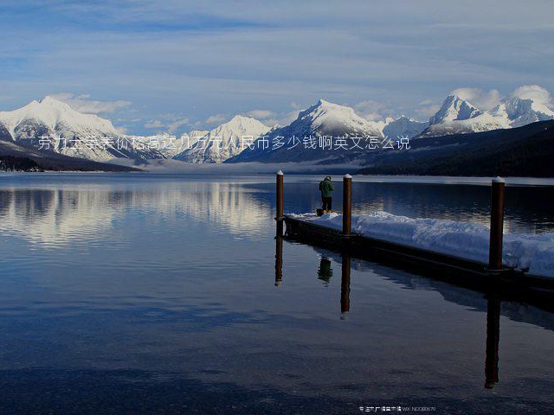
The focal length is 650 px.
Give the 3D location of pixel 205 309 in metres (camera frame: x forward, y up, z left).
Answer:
(19.78, -3.14, 2.19)

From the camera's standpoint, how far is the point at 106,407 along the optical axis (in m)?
12.0

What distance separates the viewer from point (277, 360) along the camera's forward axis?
14.8m

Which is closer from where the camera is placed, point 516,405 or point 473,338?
point 516,405

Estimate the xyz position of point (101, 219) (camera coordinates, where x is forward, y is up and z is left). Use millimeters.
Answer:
(52260, -950, 14211)

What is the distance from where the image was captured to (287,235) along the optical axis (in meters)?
44.6

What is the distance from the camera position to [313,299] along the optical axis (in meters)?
21.9

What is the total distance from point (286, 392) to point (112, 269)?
1651cm

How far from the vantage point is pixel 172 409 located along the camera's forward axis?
1193cm

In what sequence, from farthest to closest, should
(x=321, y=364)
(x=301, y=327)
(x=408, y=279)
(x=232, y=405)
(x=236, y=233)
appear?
(x=236, y=233)
(x=408, y=279)
(x=301, y=327)
(x=321, y=364)
(x=232, y=405)

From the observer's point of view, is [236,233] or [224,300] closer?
[224,300]

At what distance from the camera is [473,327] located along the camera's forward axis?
18.3m

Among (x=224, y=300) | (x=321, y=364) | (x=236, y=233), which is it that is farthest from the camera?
(x=236, y=233)

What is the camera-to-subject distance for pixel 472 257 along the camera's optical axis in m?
26.0

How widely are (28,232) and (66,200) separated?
1531 inches

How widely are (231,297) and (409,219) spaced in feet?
59.1

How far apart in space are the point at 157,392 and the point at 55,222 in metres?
38.7

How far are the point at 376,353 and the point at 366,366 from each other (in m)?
1.06

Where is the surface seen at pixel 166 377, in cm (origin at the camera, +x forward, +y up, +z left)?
(1356, -357, 232)

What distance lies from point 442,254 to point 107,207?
4638cm

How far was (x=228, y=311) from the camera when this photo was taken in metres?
19.6

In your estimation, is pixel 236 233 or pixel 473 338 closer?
pixel 473 338

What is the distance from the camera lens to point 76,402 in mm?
12201
